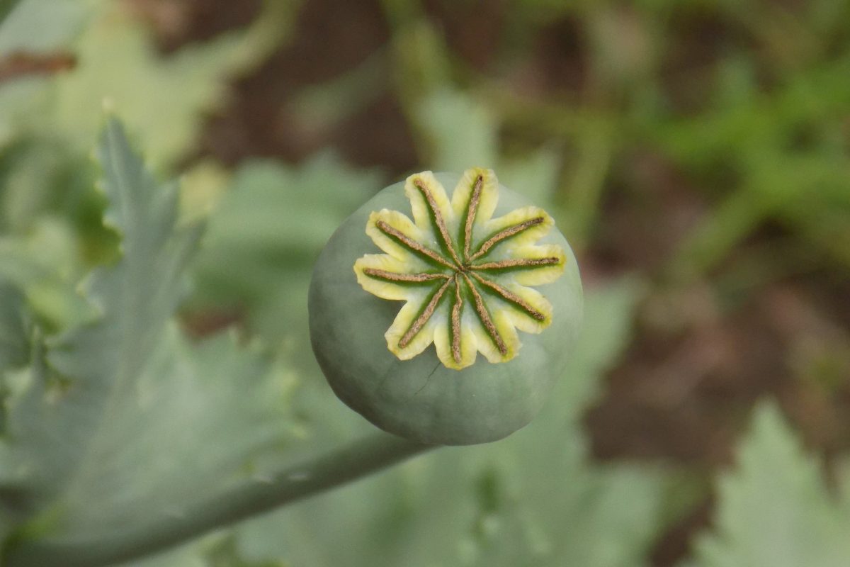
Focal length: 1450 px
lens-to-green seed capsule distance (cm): 17.8
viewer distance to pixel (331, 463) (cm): 19.5
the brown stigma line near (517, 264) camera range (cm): 17.9
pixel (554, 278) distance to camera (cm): 18.1
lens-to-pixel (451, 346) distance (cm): 17.5
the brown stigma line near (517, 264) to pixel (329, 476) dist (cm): 4.1
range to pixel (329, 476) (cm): 19.5
